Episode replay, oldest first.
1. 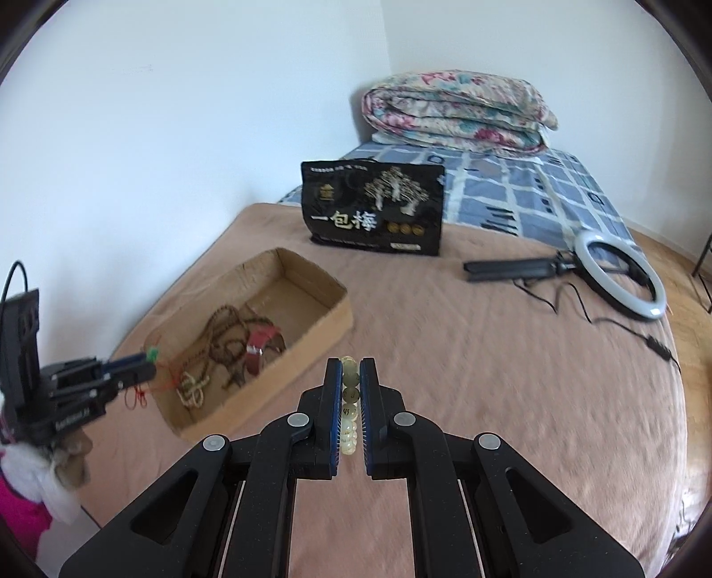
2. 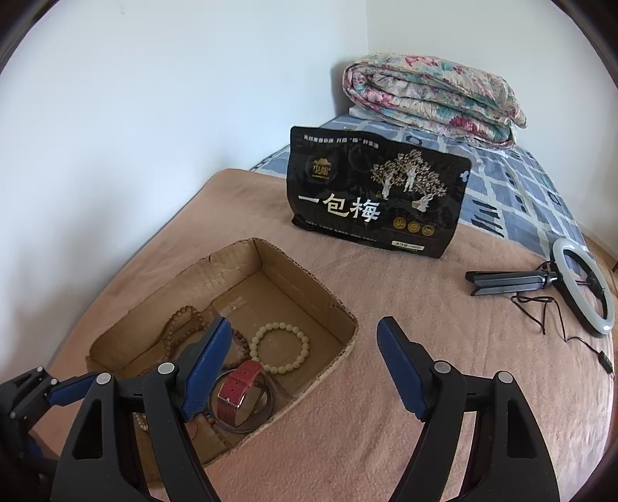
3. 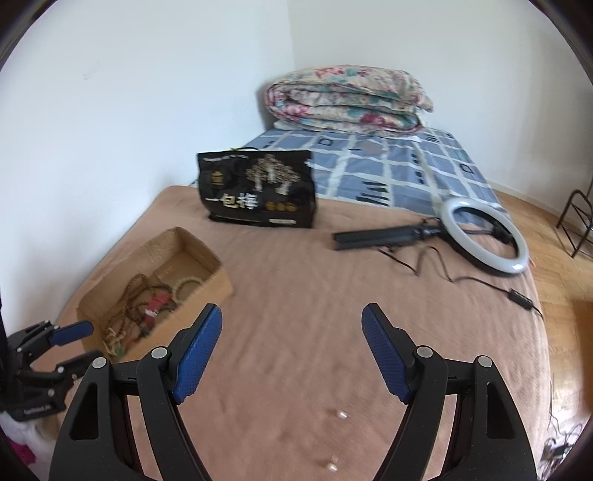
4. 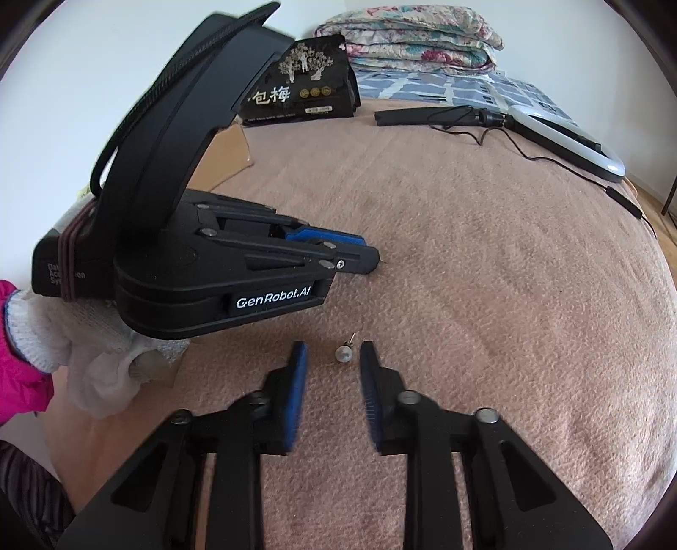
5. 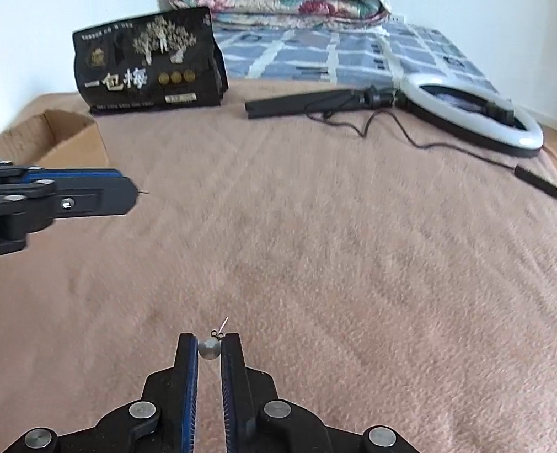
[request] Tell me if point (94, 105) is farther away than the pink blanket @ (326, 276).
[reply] Yes.
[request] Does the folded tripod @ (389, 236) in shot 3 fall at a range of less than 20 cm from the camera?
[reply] No.
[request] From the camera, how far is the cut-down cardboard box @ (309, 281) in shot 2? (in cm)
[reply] Maybe 23.1 cm.
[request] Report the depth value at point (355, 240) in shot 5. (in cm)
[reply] Roughly 26.4 cm.
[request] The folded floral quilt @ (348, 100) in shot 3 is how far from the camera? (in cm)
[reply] The depth is 81.5 cm.
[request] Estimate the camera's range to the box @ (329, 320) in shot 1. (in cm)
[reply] Somewhere near 30.1 cm.
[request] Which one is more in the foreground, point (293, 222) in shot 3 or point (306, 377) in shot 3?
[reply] Point (306, 377) in shot 3 is closer to the camera.
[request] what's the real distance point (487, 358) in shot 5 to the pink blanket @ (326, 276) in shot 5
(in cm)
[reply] The distance is about 13.2 cm.
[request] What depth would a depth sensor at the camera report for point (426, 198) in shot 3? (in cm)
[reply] The camera is 50.8 cm from point (426, 198) in shot 3.
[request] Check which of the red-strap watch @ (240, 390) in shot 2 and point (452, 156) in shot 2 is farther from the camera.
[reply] Looks like point (452, 156) in shot 2.
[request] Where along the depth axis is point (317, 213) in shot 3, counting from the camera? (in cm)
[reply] 46.6 cm from the camera.
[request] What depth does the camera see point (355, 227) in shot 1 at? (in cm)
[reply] Approximately 44.3 cm.
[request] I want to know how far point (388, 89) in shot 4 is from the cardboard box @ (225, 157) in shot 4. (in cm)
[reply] About 50.4 cm apart.
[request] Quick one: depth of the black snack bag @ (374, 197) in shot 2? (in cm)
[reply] I'd estimate 29.1 cm.
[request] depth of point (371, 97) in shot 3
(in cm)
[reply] Looks like 76.7 cm.
